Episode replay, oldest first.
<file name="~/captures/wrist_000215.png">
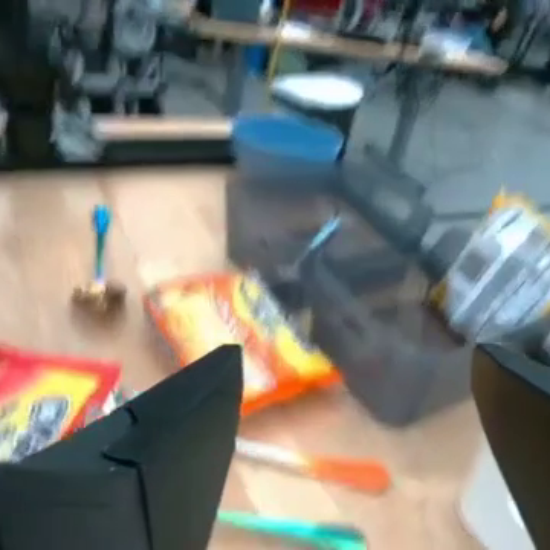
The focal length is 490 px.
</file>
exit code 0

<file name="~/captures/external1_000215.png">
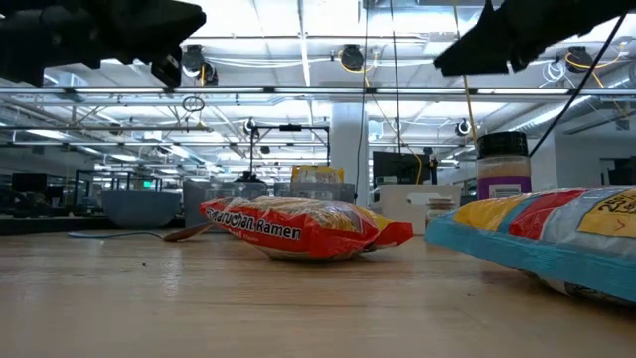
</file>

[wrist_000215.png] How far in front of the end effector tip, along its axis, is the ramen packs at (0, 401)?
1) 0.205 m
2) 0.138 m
2
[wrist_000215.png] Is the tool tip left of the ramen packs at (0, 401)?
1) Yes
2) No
2
